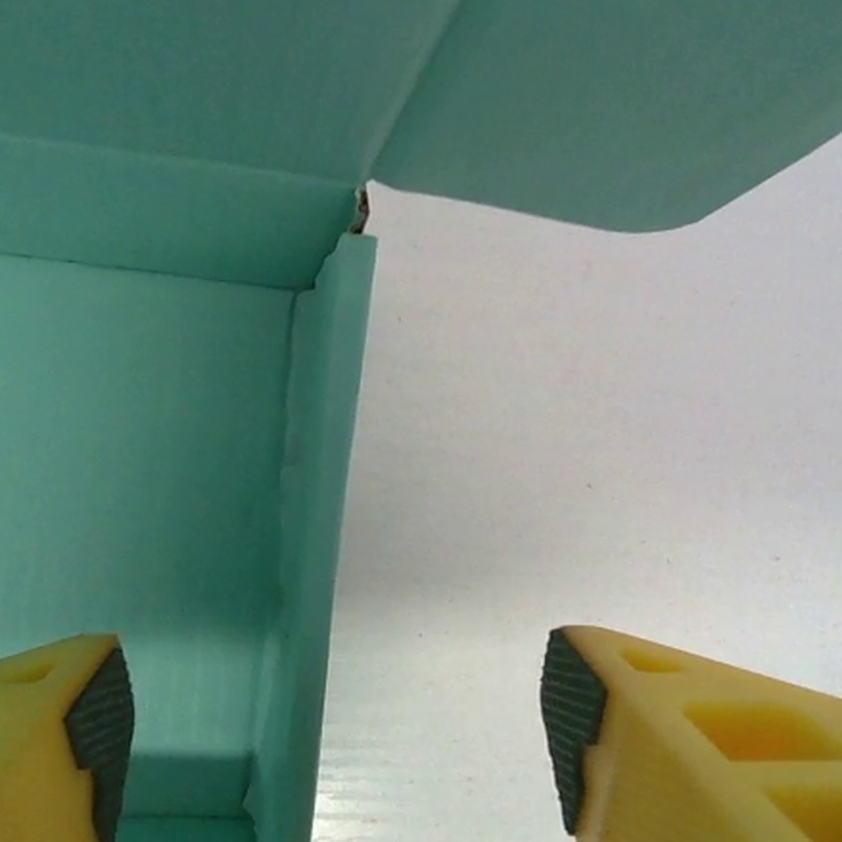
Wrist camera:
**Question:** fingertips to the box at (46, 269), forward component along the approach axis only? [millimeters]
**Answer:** Around 63 mm to go.

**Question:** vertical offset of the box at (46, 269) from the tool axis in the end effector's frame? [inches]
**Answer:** It's 1.3 in up in the gripper's frame.

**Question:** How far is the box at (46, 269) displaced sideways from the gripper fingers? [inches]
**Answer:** Probably 2.1 in left.

